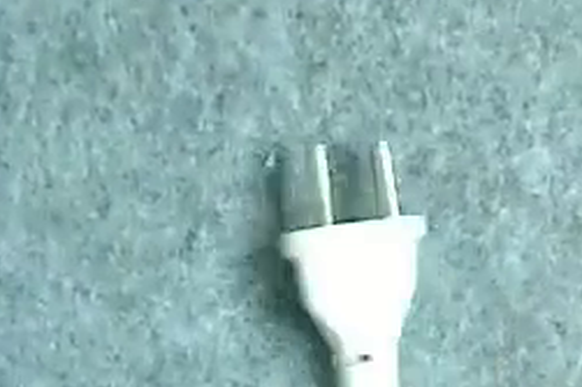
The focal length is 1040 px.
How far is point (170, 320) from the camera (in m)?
0.184
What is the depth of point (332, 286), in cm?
18.0
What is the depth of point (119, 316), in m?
0.183
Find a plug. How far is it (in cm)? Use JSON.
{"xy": [358, 263], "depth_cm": 18.0}
